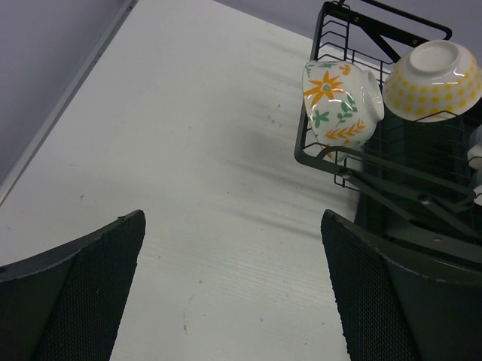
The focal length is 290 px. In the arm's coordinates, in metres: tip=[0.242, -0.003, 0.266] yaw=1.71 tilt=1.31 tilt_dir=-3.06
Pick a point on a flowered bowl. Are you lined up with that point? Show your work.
Flowered bowl: at (343, 104)
Spot straight below the gripper: (192, 290)
Gap right in the picture ~ 0.119 m
Gap up in the picture ~ 0.152 m
Picture right, in the arm's axes = (cos(yaw), sin(yaw)) = (cos(1.71), sin(1.71)) = (-0.139, 0.990)
Picture up, in the arm's axes = (-sin(yaw), cos(yaw)) = (-0.990, -0.139)
Move = gap right * picture right + gap up * picture up = 0.119 * (-0.139, 0.990) + 0.152 * (-0.990, -0.139) = (-0.167, 0.097) m
Goal = tip + move = (0.242, -0.003) + (-0.167, 0.097) = (0.075, 0.094) m
Length of the move = sqrt((-0.167)**2 + 0.097**2) = 0.193 m
Lined up (within 0.02 m)? 0.193 >= 0.02, so no
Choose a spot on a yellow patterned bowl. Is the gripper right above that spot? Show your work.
Yellow patterned bowl: at (437, 78)
Spot straight below the gripper: (192, 290)
Gap right in the picture ~ 0.262 m
Gap up in the picture ~ 0.227 m
Picture right, in the arm's axes = (cos(yaw), sin(yaw)) = (cos(1.71), sin(1.71)) = (-0.139, 0.990)
Picture up, in the arm's axes = (-sin(yaw), cos(yaw)) = (-0.990, -0.139)
Move = gap right * picture right + gap up * picture up = 0.262 * (-0.139, 0.990) + 0.227 * (-0.990, -0.139) = (-0.261, 0.228) m
Goal = tip + move = (0.242, -0.003) + (-0.261, 0.228) = (-0.019, 0.225) m
Length of the move = sqrt((-0.261)**2 + 0.228**2) = 0.347 m
Lined up (within 0.02 m)? 0.347 >= 0.02, so no
